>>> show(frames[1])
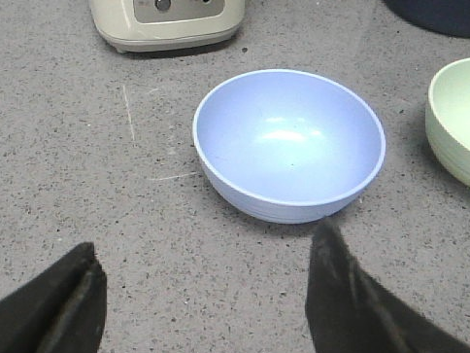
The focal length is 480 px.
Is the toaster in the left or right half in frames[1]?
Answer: left
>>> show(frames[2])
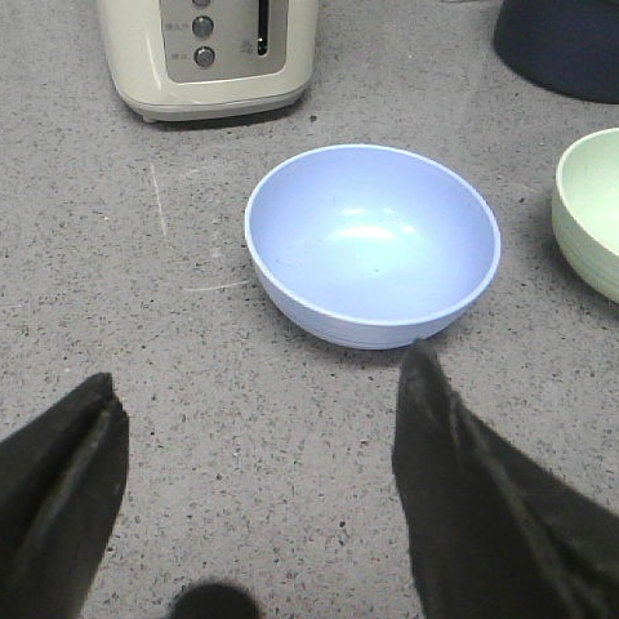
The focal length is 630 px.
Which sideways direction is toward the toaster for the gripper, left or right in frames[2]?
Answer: left
